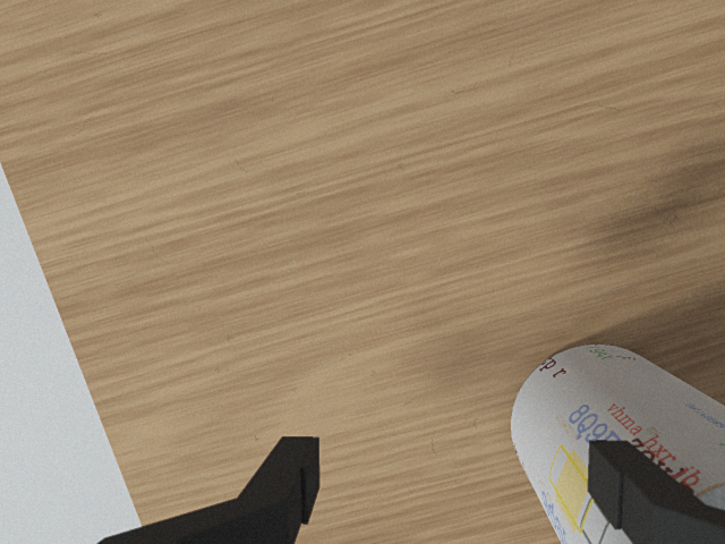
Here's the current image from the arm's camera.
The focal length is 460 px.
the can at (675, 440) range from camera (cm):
12.1
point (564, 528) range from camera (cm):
14.2
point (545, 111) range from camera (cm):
19.3
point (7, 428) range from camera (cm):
105.5
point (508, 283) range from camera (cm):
20.4
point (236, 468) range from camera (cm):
22.5
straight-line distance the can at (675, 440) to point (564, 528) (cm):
4.6
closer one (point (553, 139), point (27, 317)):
point (553, 139)
